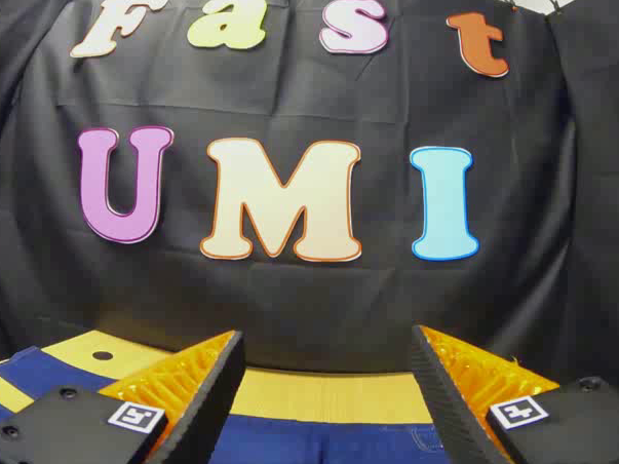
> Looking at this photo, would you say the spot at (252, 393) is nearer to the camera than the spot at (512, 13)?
Yes.
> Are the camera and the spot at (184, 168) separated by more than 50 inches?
No.
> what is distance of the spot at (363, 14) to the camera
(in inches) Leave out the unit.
29
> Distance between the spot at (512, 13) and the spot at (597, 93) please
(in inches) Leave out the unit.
18
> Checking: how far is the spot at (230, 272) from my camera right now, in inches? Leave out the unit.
28
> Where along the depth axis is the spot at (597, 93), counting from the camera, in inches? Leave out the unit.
22
